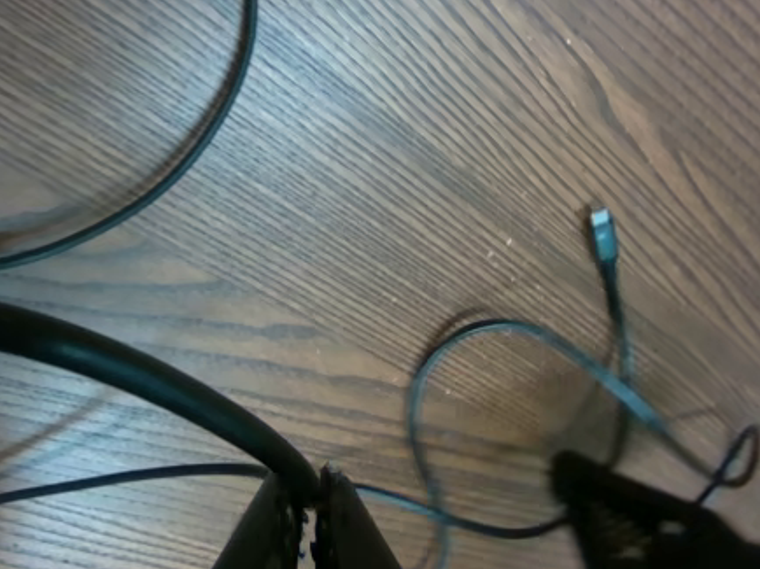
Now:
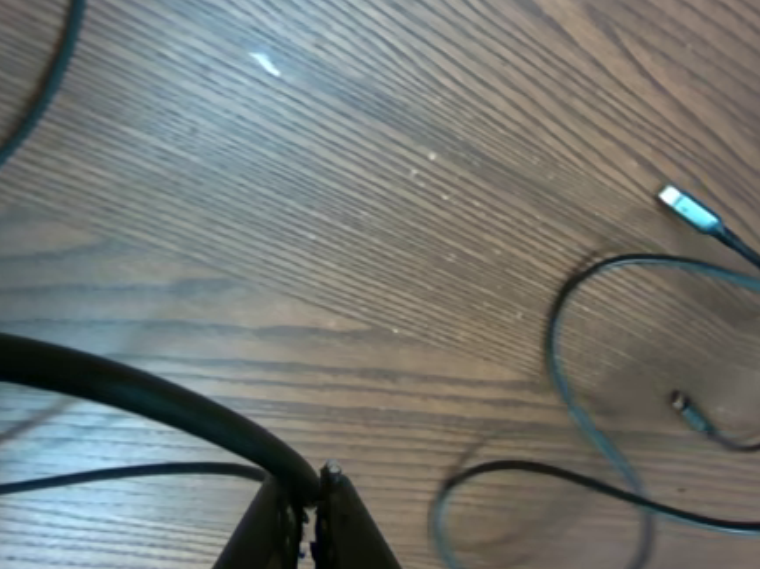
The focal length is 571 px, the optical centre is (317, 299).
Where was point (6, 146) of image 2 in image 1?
[155, 189]
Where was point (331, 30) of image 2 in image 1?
[446, 123]
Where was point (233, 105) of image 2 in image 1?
[352, 177]
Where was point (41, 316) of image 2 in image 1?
[146, 341]
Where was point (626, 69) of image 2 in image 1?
[681, 186]
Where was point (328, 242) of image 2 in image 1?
[407, 305]
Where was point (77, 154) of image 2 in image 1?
[211, 202]
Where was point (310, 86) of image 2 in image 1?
[419, 168]
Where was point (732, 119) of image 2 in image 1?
out of view
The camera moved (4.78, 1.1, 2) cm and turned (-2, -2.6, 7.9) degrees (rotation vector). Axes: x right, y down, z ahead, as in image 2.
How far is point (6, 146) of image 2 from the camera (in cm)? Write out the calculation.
In image 1: (155, 189)
Lens distortion: small
Corrected for the turn = (155, 189) rotated by (2, 2.6, -7.9) degrees = (167, 191)
Shift in x = 167 - 6 = 161 px
Pixels from centre = 167 - 317 = -150 px
Depth = (focal length * move right - pixels from centre * move ahead) / shift = (571 * 4.78 - (-150) * 2) / 161 = (2729.38 - (-300)) / 161 = 3029.38 / 161 = 18.8 cm
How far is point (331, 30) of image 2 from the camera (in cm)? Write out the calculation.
In image 1: (446, 123)
Lens distortion: small
Corrected for the turn = (446, 123) rotated by (2, 2.6, -7.9) degrees = (448, 81)
Shift in x = 448 - 331 = 117 px
Pixels from centre = 448 - 317 = 131 px
Depth = (focal length * move right - pixels from centre * move ahead) / shift = (571 * 4.78 - 131 * 2) / 117 = (2729.38 - 262) / 117 = 2467.38 / 117 = 21.1 cm
